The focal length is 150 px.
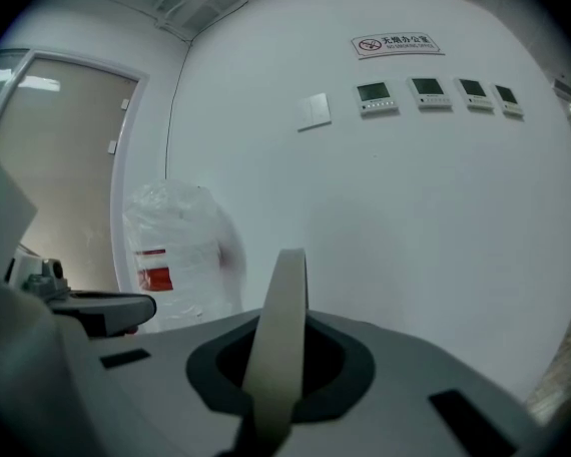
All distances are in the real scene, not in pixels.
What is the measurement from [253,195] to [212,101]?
508 mm

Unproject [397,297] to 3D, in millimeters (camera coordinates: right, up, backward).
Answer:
(231, -139, -254)

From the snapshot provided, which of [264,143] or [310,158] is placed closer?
[310,158]

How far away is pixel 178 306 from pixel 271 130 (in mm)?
511

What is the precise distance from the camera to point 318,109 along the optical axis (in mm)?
311

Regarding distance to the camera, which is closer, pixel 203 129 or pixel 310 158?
pixel 310 158

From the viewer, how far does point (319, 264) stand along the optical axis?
334 millimetres

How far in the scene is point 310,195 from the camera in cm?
33.7

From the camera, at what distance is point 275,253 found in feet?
1.26

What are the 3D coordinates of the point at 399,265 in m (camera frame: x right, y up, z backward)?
(0.225, -0.071, -0.255)

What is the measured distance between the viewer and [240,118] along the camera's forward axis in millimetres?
424

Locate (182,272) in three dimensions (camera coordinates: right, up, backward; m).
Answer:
(-0.241, -0.101, -0.304)

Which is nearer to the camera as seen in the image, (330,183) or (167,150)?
(330,183)

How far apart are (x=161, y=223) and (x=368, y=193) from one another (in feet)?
1.43

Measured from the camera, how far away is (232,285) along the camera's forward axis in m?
0.47

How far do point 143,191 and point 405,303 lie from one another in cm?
60.5

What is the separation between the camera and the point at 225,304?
16.29 inches

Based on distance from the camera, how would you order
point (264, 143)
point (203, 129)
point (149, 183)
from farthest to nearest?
point (203, 129)
point (264, 143)
point (149, 183)

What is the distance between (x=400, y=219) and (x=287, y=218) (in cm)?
24.5

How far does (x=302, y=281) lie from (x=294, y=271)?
1.1 cm

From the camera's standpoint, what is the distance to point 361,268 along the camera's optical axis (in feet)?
0.95

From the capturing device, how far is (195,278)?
0.33 meters

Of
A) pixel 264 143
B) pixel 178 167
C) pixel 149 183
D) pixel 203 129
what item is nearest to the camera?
pixel 149 183
